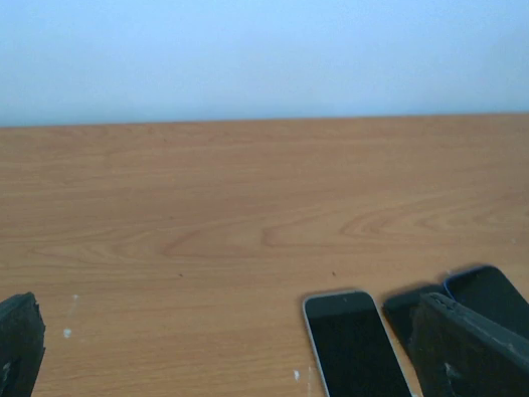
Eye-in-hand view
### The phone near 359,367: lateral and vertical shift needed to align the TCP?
right: 0.117m and down: 0.221m

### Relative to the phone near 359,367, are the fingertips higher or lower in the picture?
higher

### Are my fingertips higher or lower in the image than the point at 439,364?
higher

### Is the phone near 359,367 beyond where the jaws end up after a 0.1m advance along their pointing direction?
yes

